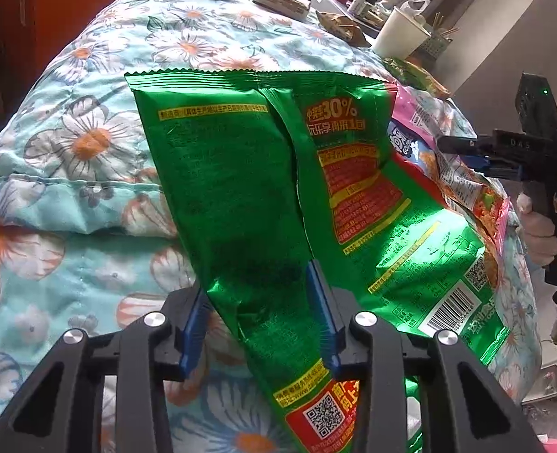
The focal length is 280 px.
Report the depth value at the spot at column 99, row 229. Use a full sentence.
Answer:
From where the picture was taken, the spot at column 99, row 229 is about 10.8 cm away.
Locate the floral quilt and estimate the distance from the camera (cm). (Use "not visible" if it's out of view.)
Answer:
column 79, row 146, 11.0 cm
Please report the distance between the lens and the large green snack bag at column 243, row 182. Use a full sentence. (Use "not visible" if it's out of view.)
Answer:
The camera sees the large green snack bag at column 243, row 182 at a depth of 11.0 cm.
